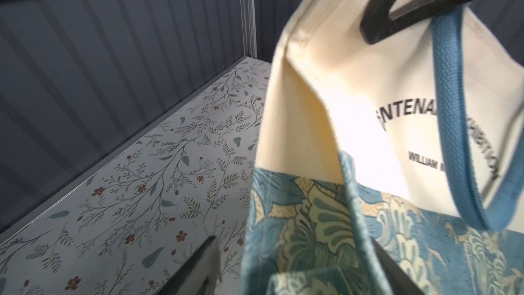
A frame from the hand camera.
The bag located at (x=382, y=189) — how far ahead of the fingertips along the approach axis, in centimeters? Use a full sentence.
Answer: Ignoring sideways offset, the bag located at (x=382, y=189) is ahead of the fingertips along the gripper's pointing direction by 5.2 centimetres.
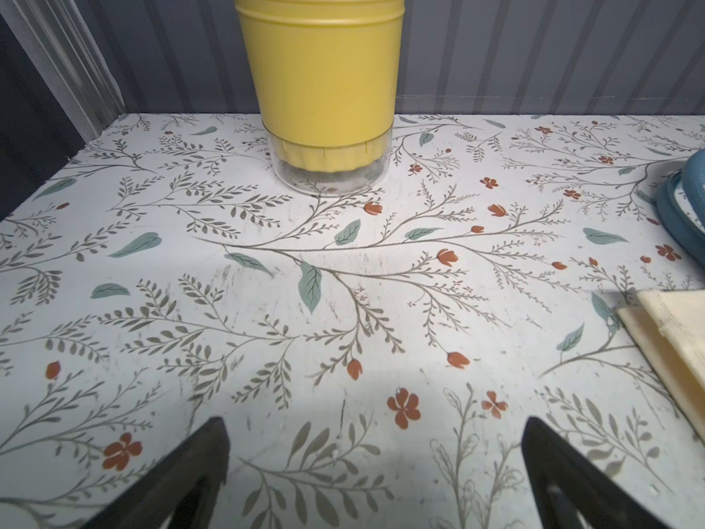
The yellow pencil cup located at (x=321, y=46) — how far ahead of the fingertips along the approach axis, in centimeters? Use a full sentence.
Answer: Ignoring sideways offset, the yellow pencil cup located at (x=321, y=46) is ahead of the fingertips along the gripper's pointing direction by 14.0 centimetres.
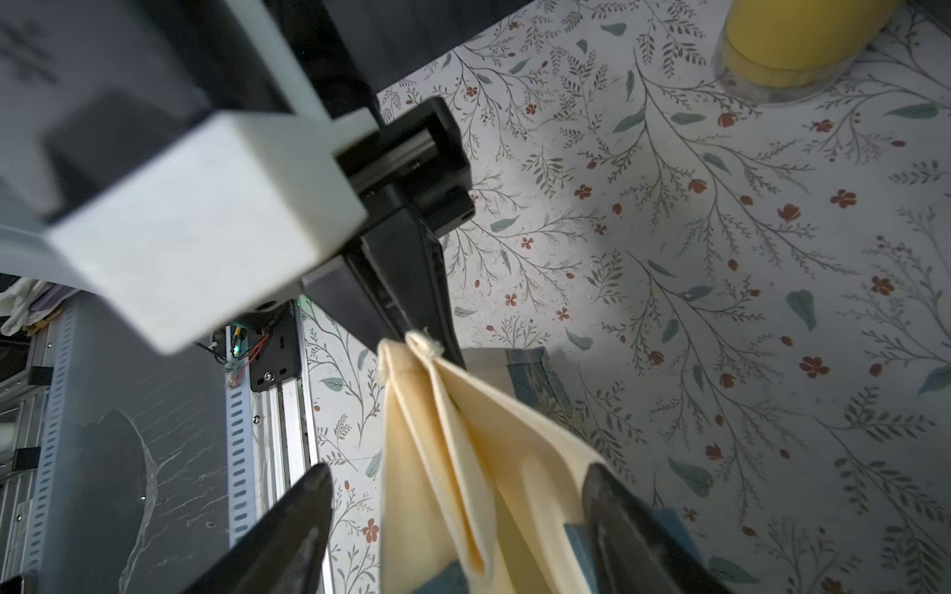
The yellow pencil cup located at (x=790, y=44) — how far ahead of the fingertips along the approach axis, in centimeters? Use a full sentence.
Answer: Ignoring sideways offset, the yellow pencil cup located at (x=790, y=44) is ahead of the fingertips along the gripper's pointing direction by 26.6 centimetres.
